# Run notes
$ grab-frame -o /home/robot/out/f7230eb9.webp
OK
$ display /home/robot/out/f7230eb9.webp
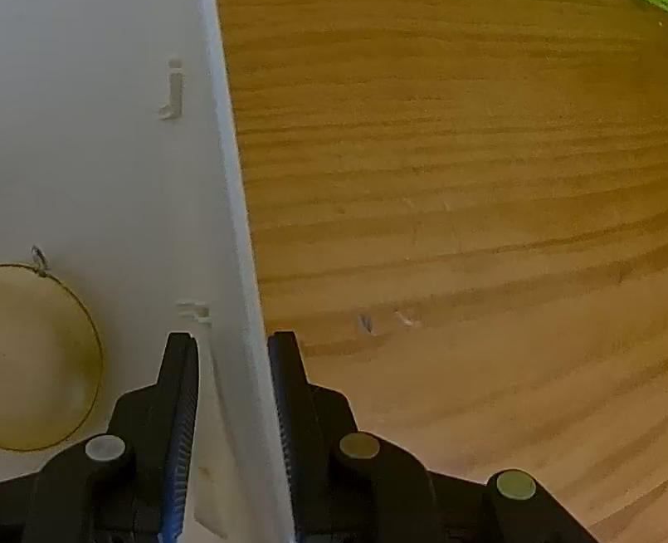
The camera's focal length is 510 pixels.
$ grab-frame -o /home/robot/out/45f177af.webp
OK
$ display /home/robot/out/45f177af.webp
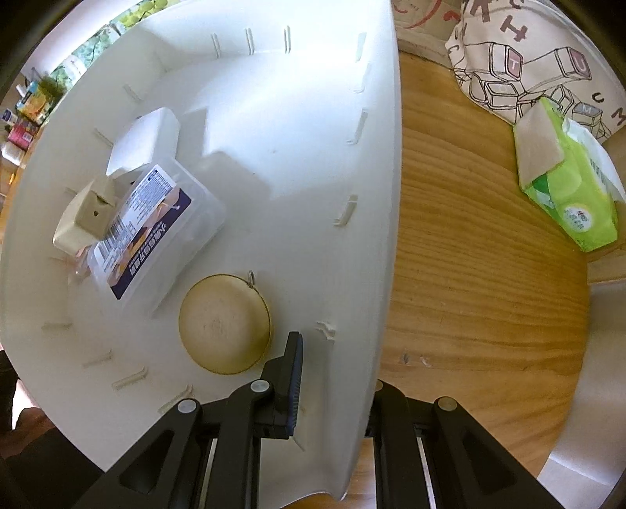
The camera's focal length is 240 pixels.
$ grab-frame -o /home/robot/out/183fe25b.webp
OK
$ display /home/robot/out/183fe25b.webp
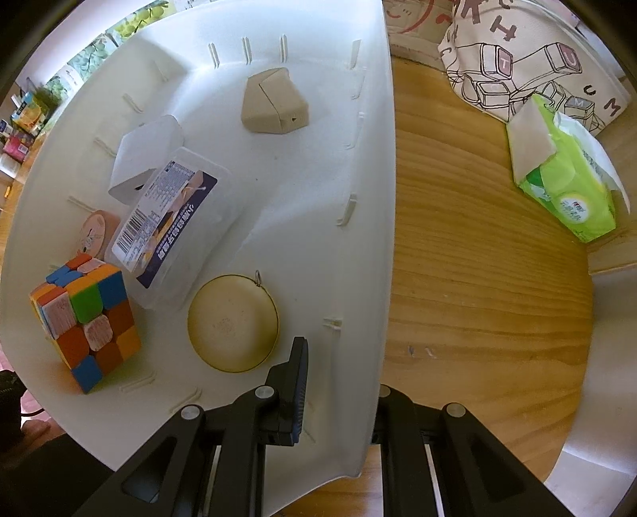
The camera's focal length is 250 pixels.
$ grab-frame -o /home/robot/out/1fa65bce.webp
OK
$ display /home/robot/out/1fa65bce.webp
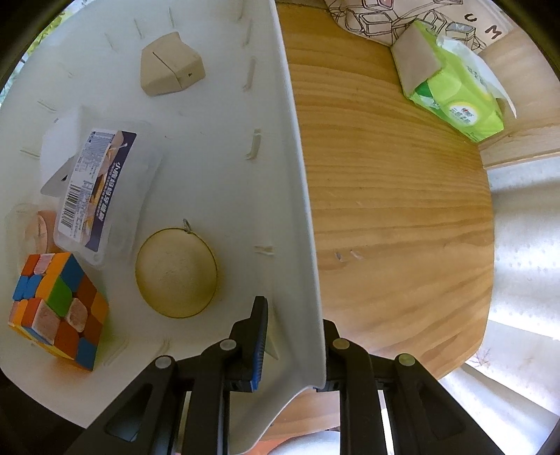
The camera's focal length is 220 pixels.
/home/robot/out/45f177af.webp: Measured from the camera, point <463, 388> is 0.142m away.
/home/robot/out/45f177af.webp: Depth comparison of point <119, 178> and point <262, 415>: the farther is point <119, 178>.
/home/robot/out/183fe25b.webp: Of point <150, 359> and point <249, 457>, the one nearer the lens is point <249, 457>.
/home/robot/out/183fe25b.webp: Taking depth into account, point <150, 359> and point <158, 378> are 0.014m apart.
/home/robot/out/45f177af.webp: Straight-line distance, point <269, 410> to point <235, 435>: 0.019m.
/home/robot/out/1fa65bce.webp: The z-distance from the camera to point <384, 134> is 0.167m.
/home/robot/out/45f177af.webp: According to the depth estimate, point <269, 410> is 0.077m from the camera.
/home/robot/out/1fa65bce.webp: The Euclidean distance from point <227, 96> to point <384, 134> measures 0.147m.
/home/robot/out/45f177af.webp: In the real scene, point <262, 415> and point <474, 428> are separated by 0.076m, point to point.
